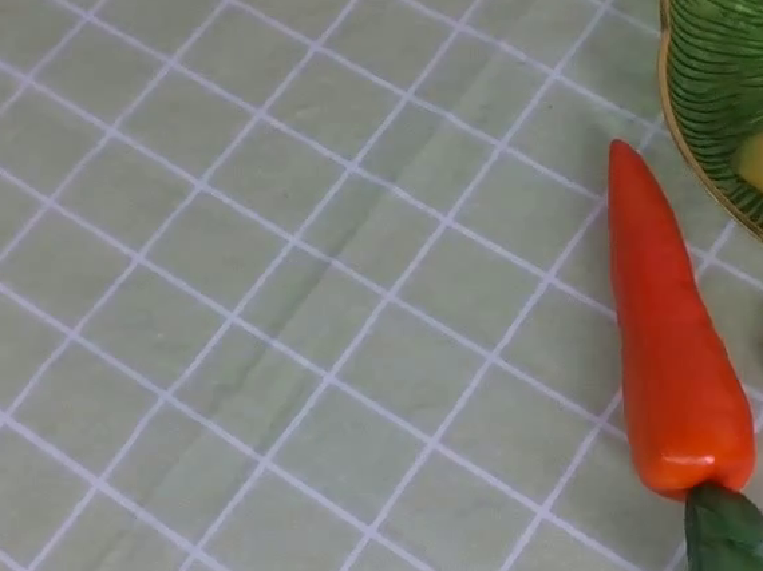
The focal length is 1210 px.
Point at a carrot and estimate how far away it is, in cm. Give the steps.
Location: (684, 403)
Endpoints: (626, 430), (749, 407)
Apparent span = √((749 - 626)² + (430 - 407)²) = 125 px
Physical span ≈ 4.1 cm
Distance = focal length × physical span / apparent span = 1210 × 4.1 / 125 = 39.7 cm
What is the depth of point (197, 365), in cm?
46.4
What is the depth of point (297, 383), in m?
0.46
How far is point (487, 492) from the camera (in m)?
0.44
